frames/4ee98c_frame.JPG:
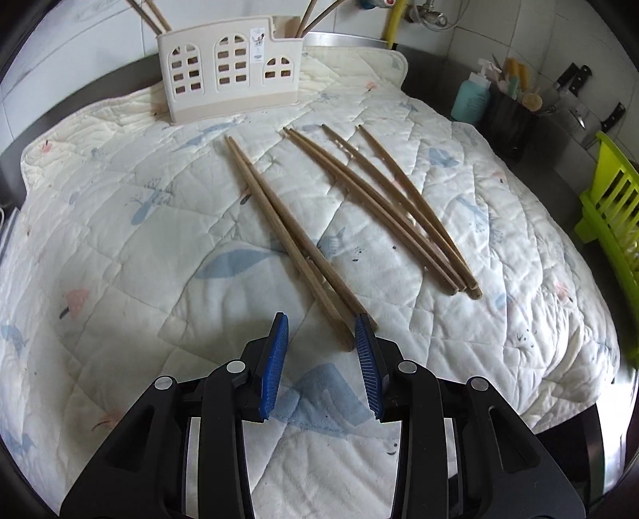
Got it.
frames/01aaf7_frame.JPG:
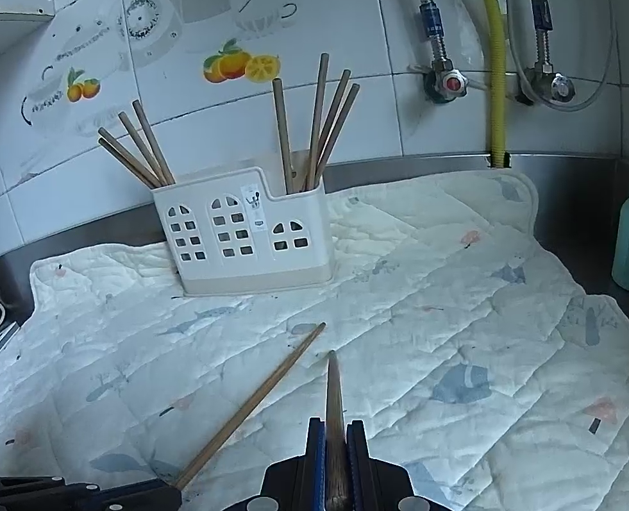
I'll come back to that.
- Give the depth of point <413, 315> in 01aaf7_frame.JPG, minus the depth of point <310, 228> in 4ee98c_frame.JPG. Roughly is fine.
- 17 cm
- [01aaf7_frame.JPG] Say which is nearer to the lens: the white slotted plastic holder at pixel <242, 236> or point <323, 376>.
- Point <323, 376>
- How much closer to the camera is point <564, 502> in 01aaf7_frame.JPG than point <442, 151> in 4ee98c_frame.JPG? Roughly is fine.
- 12 cm
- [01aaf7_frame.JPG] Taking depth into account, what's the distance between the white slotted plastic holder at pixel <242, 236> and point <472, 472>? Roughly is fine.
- 33 cm
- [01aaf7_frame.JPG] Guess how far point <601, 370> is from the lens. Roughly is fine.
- 22 cm
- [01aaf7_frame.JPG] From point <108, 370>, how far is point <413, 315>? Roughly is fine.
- 31 cm
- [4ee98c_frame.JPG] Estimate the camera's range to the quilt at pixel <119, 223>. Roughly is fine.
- 16 cm
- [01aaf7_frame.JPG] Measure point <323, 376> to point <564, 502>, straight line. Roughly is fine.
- 19 cm
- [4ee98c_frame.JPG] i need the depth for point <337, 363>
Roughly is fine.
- 12 cm
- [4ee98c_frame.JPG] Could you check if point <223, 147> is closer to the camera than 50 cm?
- Yes
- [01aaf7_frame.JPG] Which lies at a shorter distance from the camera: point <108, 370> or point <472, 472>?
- Point <472, 472>
